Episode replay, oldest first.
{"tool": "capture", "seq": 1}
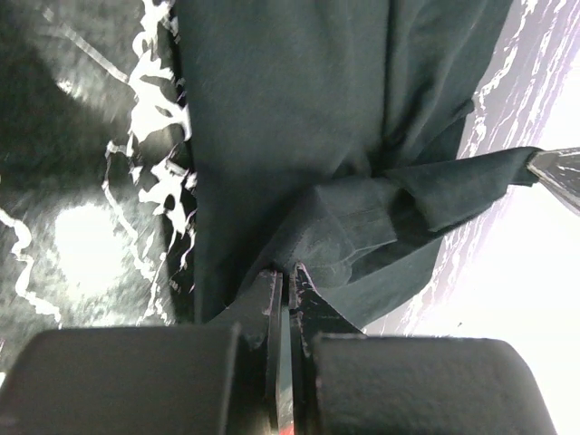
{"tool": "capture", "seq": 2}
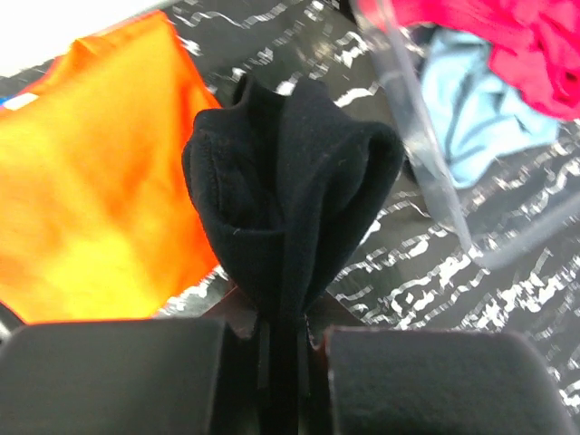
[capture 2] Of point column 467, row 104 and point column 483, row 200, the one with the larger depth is point column 483, row 200.
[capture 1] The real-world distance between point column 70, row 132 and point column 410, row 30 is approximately 0.196 meters.
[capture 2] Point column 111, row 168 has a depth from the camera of 0.280 meters.
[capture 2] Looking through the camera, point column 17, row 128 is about 0.259 meters away.
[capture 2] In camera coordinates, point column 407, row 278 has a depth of 0.434 meters.
